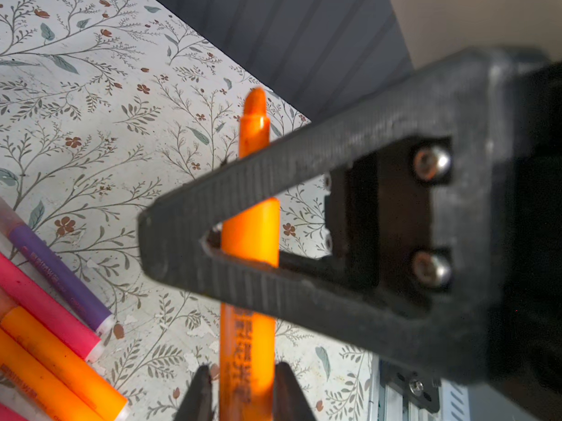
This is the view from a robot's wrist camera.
If the wrist camera were rolled a half turn about its viewing axis before the shot, which side of the orange pen at pixel [248, 239] would the purple pen at pixel [87, 306] appear on, right or left?
right

Turned a quarter turn counterclockwise, would the purple pen at pixel [87, 306] sit above the orange pen at pixel [248, 239] in the picture?
no

Using the usual image convention with the origin at the top-left corner, which has a greater row index: the orange pen at pixel [248, 239] or the purple pen at pixel [87, 306]?
the purple pen

